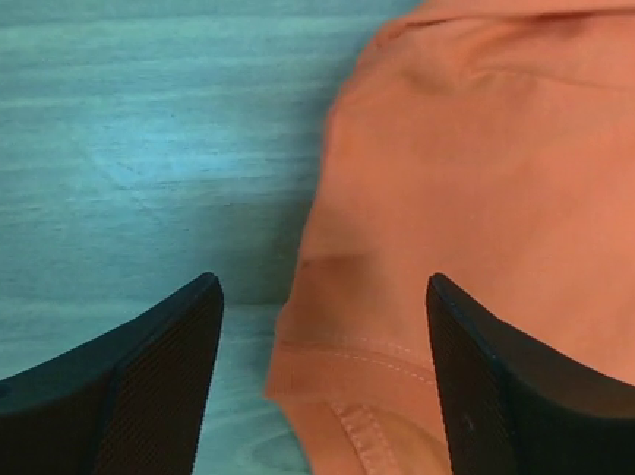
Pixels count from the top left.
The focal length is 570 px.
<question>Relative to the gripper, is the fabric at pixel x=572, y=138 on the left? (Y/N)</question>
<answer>N</answer>
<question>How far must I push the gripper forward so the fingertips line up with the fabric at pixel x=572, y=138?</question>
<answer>Around 56 millimetres forward.</answer>
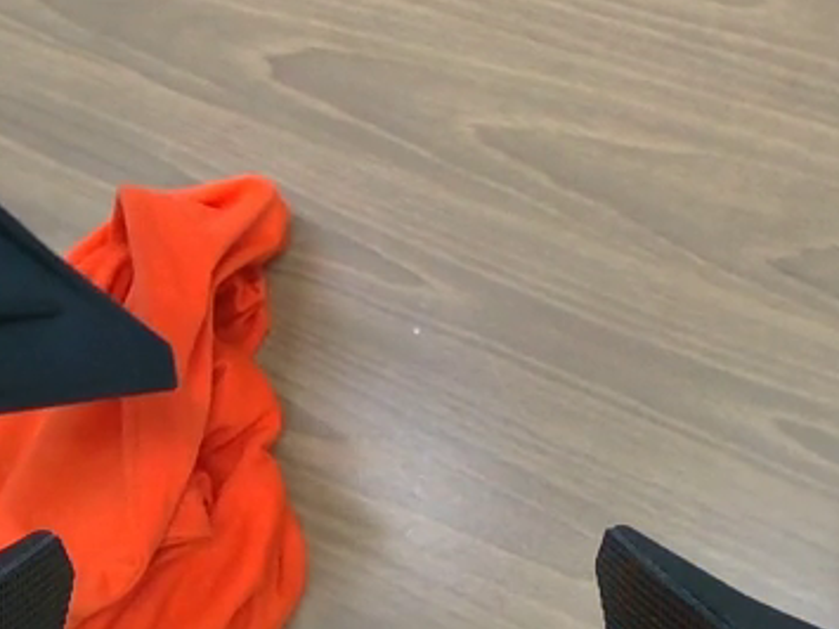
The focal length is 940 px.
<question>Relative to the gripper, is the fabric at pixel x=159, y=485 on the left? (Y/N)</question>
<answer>Y</answer>
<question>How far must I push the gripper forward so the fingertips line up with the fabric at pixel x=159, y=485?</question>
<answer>Around 111 millimetres forward.</answer>
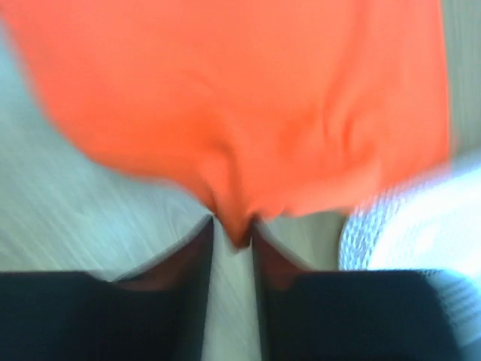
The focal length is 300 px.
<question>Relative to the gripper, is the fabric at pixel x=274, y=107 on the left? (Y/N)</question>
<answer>N</answer>
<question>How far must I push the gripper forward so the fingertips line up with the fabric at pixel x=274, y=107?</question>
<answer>Around 173 millimetres forward.</answer>
